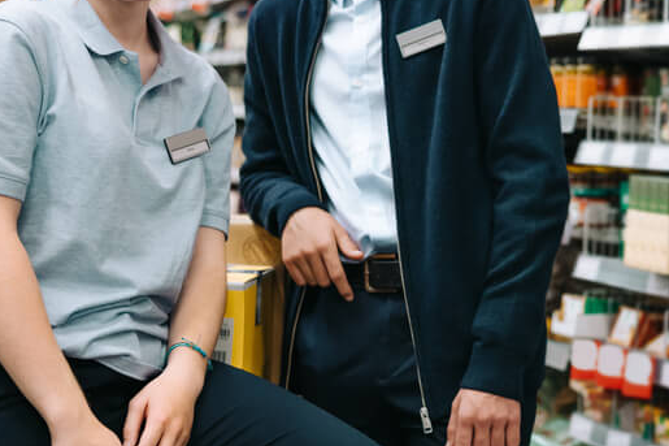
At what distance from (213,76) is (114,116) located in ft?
0.75

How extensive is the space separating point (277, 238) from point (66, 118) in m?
0.64

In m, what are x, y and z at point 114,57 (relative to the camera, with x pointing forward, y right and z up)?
(1.82, -0.29, 0.22)

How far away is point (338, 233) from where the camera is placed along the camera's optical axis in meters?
2.09

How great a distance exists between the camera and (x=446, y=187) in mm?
2031

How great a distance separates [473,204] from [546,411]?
7.13 ft

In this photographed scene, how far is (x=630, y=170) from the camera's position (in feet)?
12.6

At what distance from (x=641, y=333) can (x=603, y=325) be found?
144mm

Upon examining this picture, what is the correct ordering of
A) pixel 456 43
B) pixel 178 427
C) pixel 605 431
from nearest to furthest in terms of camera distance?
1. pixel 178 427
2. pixel 456 43
3. pixel 605 431

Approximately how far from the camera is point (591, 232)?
12.2 ft

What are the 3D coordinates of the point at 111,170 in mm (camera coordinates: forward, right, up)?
(1752, -281, 66)

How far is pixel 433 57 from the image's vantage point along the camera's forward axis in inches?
81.9

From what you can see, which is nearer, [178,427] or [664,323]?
[178,427]

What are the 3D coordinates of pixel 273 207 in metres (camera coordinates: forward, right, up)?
(2.17, -0.10, 0.02)

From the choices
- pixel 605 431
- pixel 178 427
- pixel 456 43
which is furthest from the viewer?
pixel 605 431

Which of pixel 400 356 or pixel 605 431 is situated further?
pixel 605 431

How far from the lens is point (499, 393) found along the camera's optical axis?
6.47ft

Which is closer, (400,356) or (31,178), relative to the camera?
(31,178)

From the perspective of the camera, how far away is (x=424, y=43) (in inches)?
81.6

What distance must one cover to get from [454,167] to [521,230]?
141 mm

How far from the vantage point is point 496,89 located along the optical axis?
6.73 feet

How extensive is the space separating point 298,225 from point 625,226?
1543 millimetres

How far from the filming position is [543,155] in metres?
2.02
